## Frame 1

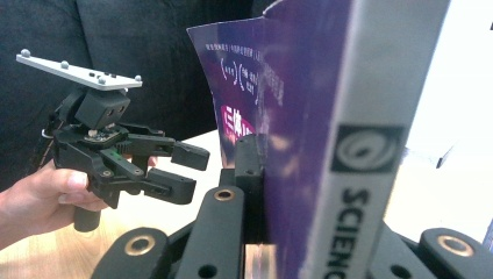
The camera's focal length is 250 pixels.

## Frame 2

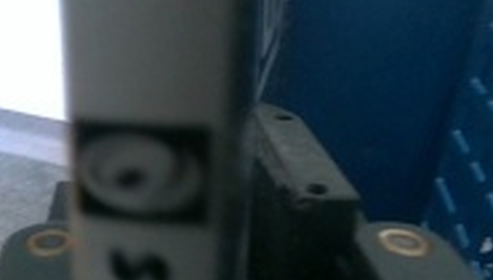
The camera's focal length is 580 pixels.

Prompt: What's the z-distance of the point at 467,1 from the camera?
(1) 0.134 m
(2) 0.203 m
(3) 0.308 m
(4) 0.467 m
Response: (2)

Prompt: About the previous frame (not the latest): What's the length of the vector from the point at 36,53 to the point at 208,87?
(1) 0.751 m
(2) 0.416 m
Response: (1)

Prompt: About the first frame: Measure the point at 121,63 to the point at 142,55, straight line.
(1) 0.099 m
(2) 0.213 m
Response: (1)

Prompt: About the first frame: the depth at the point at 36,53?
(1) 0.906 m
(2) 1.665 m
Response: (1)

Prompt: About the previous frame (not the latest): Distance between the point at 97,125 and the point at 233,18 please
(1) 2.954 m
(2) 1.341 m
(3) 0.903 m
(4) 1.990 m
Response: (2)

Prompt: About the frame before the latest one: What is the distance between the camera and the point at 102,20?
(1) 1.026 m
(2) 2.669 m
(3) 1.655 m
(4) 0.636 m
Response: (1)

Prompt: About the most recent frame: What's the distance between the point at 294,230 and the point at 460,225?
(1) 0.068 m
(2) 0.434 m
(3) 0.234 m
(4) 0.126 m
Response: (4)

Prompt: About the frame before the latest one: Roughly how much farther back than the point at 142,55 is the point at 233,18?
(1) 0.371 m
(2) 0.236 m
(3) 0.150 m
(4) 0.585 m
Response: (2)

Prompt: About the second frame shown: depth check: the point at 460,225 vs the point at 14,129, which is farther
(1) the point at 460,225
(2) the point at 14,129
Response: (2)

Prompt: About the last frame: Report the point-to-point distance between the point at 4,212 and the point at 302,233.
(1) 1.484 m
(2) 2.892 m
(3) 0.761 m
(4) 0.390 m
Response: (1)

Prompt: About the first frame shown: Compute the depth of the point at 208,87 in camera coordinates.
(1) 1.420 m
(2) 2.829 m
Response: (1)

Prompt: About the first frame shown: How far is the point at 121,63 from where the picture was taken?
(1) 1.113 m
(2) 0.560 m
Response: (1)

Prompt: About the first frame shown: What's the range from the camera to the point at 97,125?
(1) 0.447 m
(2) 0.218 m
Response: (2)

